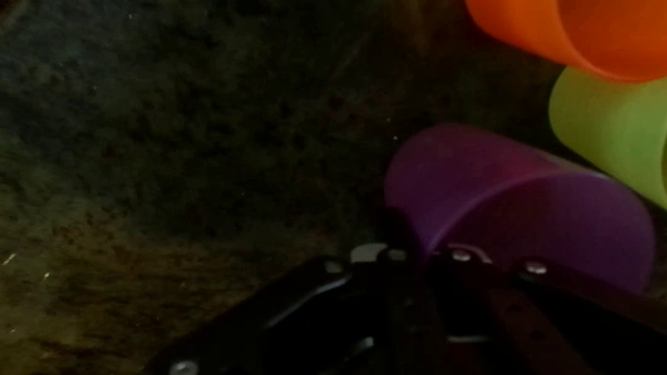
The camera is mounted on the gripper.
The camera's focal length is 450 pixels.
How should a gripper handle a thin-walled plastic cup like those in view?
Pinch it by the rim or wall with gentle force so that it doesn't bend or roll away.
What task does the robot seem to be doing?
Picking up plastic cups
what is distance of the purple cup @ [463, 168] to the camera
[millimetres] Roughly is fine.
165 mm.
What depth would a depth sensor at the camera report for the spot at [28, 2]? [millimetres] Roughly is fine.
188 mm.
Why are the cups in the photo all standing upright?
They aren't all upright; the purple one, for instance, is lying on its side.
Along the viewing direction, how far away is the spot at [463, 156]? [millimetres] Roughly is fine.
174 mm.
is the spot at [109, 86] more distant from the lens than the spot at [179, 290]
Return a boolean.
False
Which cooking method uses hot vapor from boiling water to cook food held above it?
Steaming
